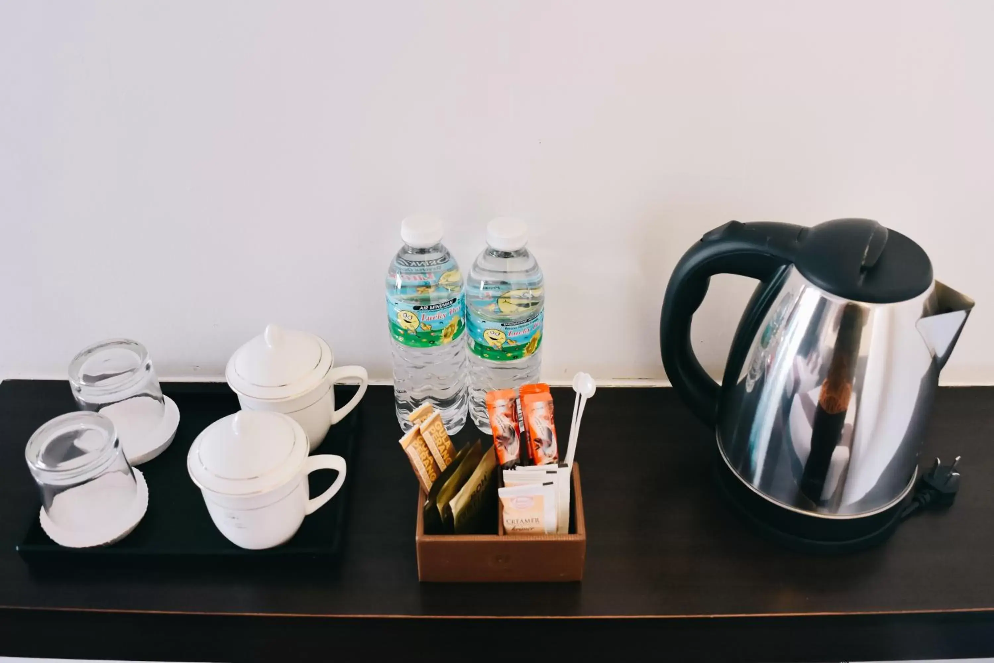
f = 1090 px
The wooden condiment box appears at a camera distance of 0.842 m.
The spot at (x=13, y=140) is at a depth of 0.931 m.
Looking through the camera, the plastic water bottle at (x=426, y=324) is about 0.922 m away.
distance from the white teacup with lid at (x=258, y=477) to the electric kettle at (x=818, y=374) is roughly 0.434 m
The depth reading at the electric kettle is 0.824 m.
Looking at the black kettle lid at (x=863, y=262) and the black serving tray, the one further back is the black serving tray.
